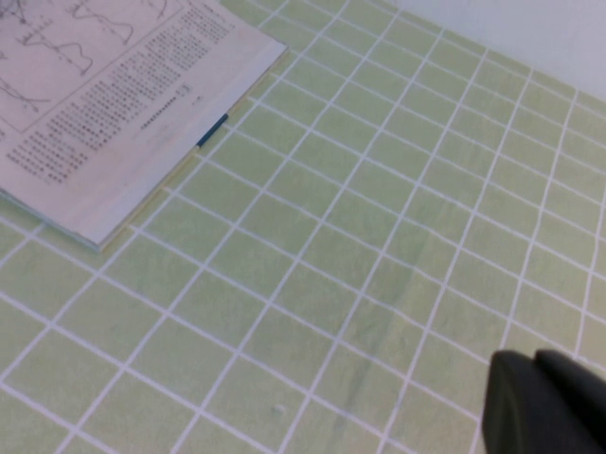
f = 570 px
Measured from the camera, pixel (366, 330) is 0.36 m away.
The image puts pixel (273, 152) at a depth of 0.43 m.
For pixel (277, 33) versus pixel (13, 61), the deeper object is pixel (277, 33).
The distance from the camera to pixel (542, 140) comes out to 0.50 m.
The image puts pixel (467, 132) at a depth of 0.49 m.
The camera is separated from pixel (322, 199) by 0.41 m.
The estimated distance from pixel (273, 152) to pixel (277, 33) is 0.14 m.
The real-world distance between pixel (542, 140) and pixel (322, 199) is approximately 0.22 m.
